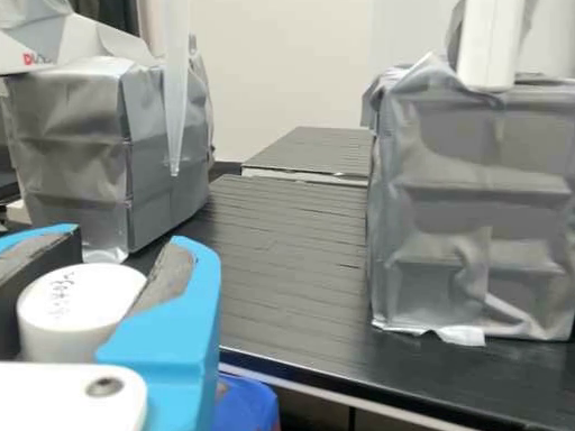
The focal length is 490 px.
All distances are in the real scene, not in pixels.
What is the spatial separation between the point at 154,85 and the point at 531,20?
0.22m

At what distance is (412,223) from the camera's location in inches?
8.72

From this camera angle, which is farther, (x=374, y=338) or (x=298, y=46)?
(x=298, y=46)

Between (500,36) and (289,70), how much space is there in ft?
3.03

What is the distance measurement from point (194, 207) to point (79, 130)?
0.353 feet

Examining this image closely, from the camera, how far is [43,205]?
1.050 ft

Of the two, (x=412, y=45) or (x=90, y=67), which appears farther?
(x=412, y=45)

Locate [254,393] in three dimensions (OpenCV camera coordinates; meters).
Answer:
(-0.014, 0.076, 0.211)

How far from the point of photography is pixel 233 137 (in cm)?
118.2

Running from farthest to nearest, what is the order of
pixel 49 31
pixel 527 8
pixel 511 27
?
pixel 49 31 > pixel 527 8 > pixel 511 27

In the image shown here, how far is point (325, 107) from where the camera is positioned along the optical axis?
1076 mm

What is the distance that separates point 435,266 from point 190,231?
18.4 centimetres

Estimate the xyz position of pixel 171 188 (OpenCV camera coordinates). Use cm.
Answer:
(-8.1, -1.9, 33.5)

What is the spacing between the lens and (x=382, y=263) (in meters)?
0.23

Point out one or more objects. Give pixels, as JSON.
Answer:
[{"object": "round white cap", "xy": [69, 315]}]

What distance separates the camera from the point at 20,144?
0.31 metres

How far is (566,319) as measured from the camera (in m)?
0.23

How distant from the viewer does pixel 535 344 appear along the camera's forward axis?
0.23 metres
